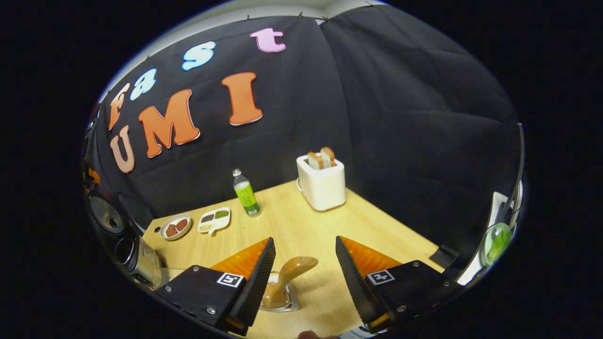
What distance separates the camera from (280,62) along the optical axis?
57.8cm

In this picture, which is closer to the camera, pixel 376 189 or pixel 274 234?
pixel 274 234

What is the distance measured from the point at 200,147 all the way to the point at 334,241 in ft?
2.329

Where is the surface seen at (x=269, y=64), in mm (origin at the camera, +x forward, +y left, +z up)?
(567, 170, 630)

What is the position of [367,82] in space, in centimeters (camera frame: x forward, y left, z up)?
(57.0, -32.3, 51.0)

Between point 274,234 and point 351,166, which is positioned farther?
point 351,166

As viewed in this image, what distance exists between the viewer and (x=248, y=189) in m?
0.508

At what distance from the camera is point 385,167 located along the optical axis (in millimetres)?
676

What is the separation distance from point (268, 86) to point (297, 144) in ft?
1.236

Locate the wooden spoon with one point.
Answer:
(285, 280)

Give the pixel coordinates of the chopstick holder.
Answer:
(282, 301)

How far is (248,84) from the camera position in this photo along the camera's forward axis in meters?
0.574

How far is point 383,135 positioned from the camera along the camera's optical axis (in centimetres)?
62.9

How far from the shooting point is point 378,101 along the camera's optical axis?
1.891 ft

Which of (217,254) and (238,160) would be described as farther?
(238,160)

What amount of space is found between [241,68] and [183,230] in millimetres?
897

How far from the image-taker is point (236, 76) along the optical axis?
1.747 feet

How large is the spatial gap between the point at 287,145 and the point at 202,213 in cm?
59.0

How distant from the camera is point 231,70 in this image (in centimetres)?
51.2
